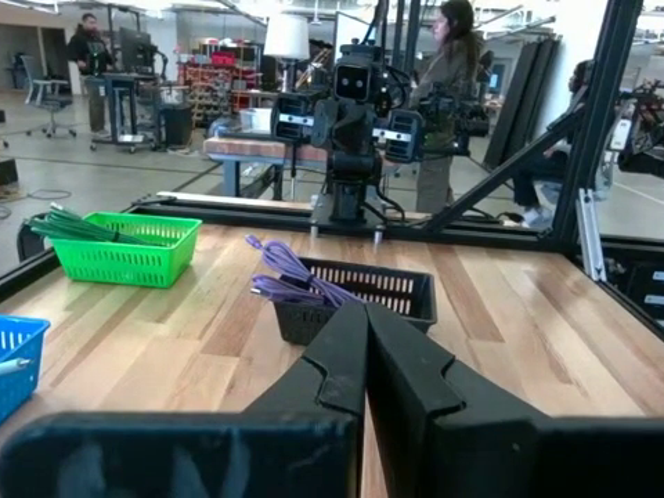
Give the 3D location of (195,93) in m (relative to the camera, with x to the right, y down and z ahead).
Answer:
(-1.357, -1.548, 4.437)

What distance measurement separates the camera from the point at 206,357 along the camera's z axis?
417mm

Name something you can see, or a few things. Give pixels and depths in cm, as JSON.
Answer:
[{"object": "table", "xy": [529, 332], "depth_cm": 50.4}]

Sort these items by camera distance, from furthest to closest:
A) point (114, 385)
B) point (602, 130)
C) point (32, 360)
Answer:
point (602, 130), point (114, 385), point (32, 360)

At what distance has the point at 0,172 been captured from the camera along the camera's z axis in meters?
3.76

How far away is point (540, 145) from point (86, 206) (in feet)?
10.89

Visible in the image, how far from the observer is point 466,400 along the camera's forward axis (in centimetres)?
6.1

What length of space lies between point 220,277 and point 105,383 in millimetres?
231

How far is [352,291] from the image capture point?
515 mm

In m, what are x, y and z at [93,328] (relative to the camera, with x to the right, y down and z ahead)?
(-0.243, 0.081, 0.449)

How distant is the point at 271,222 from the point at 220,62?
13.236 ft

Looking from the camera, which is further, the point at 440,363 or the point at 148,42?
the point at 148,42

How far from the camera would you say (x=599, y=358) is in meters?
0.46

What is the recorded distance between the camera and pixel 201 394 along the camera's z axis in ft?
1.21

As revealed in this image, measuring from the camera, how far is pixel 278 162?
189.0cm

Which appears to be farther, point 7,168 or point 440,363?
point 7,168

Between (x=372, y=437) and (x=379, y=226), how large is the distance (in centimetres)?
47.1

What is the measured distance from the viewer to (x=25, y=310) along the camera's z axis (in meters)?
0.47
